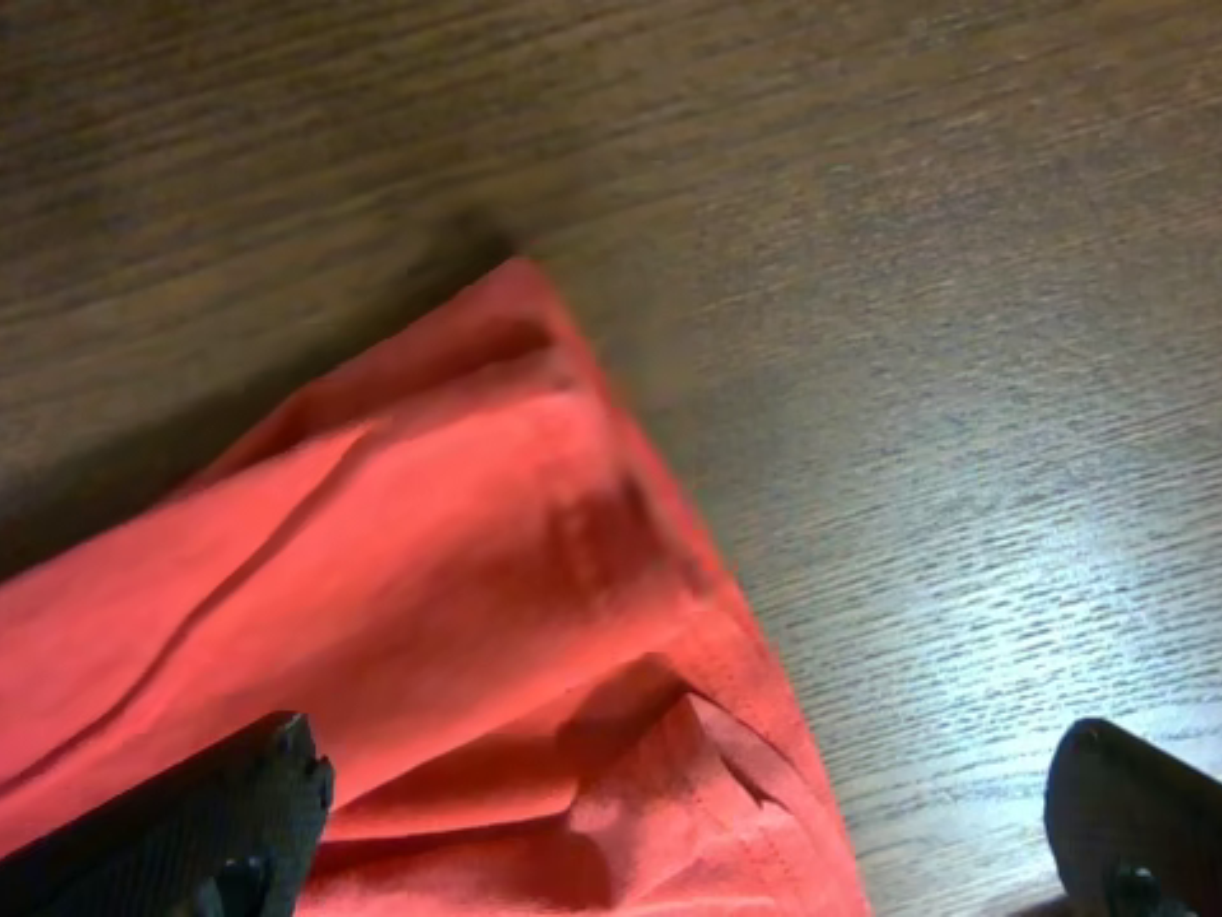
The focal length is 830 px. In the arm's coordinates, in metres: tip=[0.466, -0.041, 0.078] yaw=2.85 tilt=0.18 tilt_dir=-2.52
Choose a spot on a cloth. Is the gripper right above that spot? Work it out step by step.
Cloth: pixel (428, 574)
Spot straight below the gripper: (645, 516)
Offset right in the picture ~ -0.044 m
Offset up in the picture ~ -0.011 m
Picture right, in the arm's axes = (cos(yaw), sin(yaw)) = (cos(2.85), sin(2.85)) = (-0.958, 0.287)
Picture up, in the arm's axes = (-sin(yaw), cos(yaw)) = (-0.287, -0.958)
Move = offset right * picture right + offset up * picture up = -0.044 * (-0.958, 0.287) + (-0.011) * (-0.287, -0.958) = (0.045, -0.002) m
Target = tip + move = (0.466, -0.041) + (0.045, -0.002) = (0.511, -0.043) m
Distance to move = sqrt(0.045**2 + (-0.002)**2) = 0.045 m
Lined up (within 0.02 m)? 0.045 >= 0.02, so no
